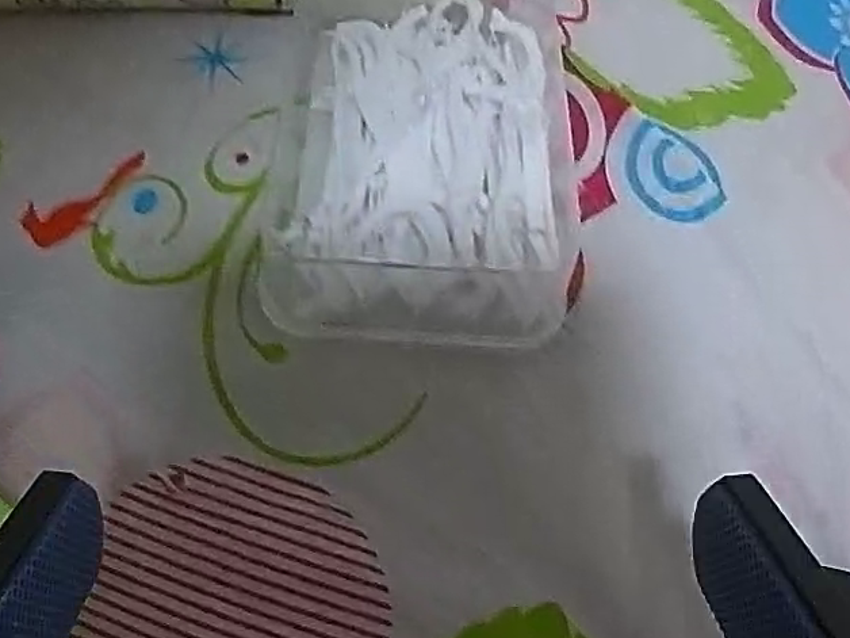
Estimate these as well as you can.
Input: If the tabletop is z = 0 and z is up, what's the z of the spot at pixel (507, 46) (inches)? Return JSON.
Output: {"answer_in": 0.7}
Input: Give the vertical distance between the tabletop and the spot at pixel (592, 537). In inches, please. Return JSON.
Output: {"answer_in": 0.0}
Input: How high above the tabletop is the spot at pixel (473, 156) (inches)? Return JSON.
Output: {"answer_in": 0.6}
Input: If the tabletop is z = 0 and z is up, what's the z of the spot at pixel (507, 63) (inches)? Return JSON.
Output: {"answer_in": 0.7}
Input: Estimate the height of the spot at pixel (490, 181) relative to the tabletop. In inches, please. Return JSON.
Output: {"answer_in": 0.6}
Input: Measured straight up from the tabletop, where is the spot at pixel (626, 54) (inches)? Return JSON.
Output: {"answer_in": 0.0}
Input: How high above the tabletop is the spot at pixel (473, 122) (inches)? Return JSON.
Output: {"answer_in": 0.6}
